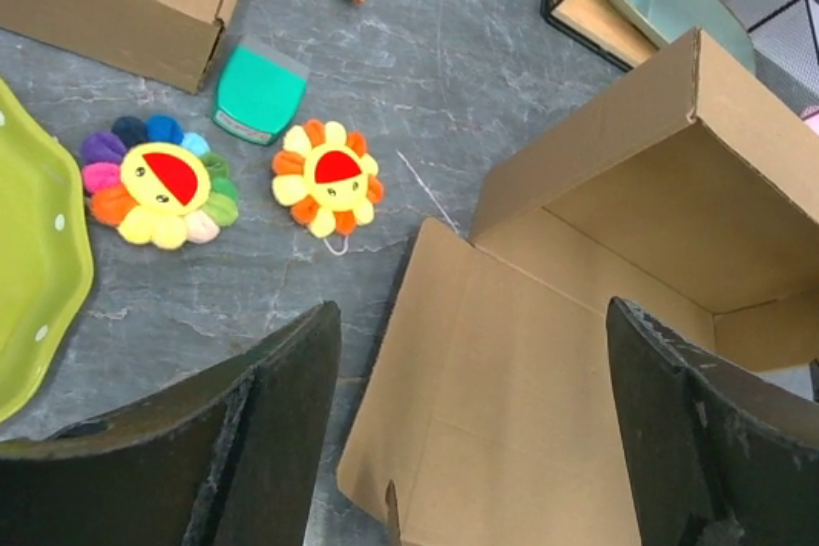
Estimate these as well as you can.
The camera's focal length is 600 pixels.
Q1. how much left or right till im lined up with the paper box at (x=683, y=197)
A1. Probably 5.4 in right.

Q2. Sideways distance, fingertips to the flower toy at (x=158, y=186)?
A2. My estimate is 5.8 in left.

Q3. Can you tell me the distance from the gripper's fingers to the plush toy at (x=325, y=169)?
A3. Around 8.2 in to the plush toy at (x=325, y=169).

Q4. what's the forward distance to the paper box at (x=683, y=197) from the fingertips along the approach axis
A4. The paper box at (x=683, y=197): 7.6 in.

Q5. From the fingertips, how far forward (along the gripper axis) is the flower toy at (x=158, y=186)?
A5. 4.6 in ahead.

